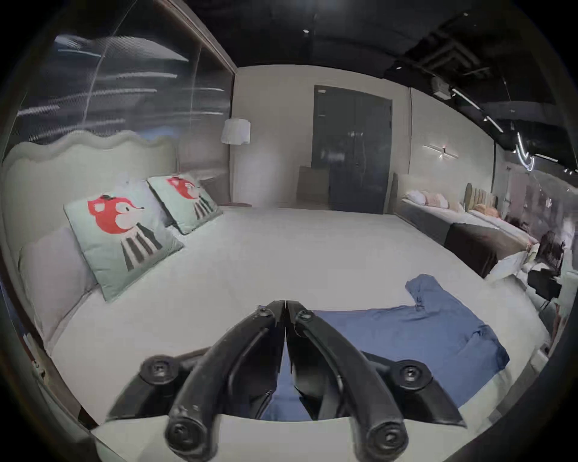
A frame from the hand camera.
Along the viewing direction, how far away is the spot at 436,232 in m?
1.62m
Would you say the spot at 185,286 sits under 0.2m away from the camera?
No
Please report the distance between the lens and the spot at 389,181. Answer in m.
2.73m
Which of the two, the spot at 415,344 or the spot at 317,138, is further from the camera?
The spot at 317,138
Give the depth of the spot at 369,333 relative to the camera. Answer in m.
0.32m
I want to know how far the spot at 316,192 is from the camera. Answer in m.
1.96m
